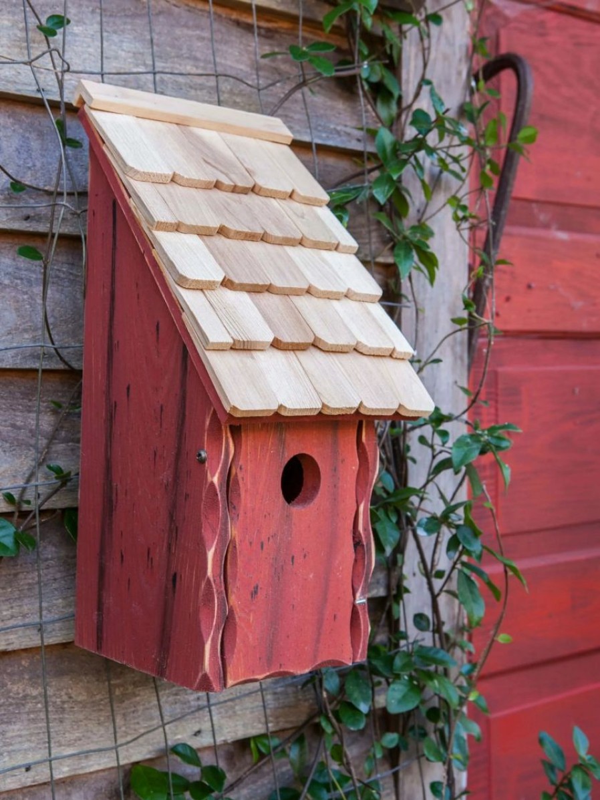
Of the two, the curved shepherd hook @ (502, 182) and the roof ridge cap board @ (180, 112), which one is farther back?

the curved shepherd hook

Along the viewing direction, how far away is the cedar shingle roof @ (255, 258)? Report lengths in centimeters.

88.2 centimeters

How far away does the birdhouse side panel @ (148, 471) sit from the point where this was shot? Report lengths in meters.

0.875 meters

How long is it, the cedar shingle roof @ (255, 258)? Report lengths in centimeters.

27.8 centimeters

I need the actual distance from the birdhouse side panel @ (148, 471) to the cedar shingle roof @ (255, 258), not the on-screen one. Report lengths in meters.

0.147 meters

